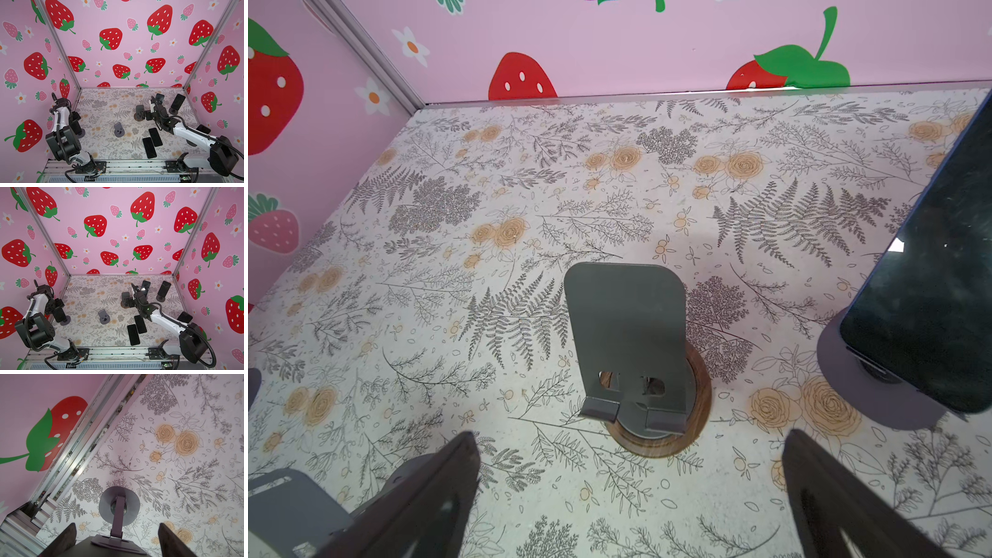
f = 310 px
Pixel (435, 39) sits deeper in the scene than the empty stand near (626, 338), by 35.9 cm.
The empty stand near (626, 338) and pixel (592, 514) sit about 14.4 cm from each other.
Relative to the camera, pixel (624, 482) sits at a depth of 23.9 cm.
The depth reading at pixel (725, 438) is 23.2 cm.
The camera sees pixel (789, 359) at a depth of 24.4 cm.
